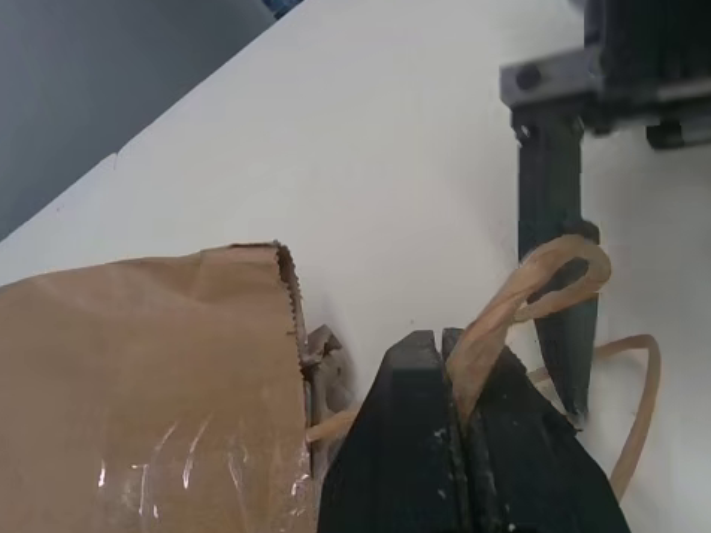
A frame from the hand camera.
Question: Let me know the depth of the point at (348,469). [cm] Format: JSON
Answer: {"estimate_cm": 6.5}

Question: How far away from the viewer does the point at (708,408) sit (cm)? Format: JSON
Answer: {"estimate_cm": 14.0}

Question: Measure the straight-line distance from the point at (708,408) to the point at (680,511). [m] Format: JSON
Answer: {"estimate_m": 0.027}

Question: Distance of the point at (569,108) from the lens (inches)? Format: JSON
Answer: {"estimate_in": 5.4}

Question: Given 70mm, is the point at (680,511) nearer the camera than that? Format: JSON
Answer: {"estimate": false}

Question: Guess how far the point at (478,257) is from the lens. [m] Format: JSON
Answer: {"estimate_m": 0.215}

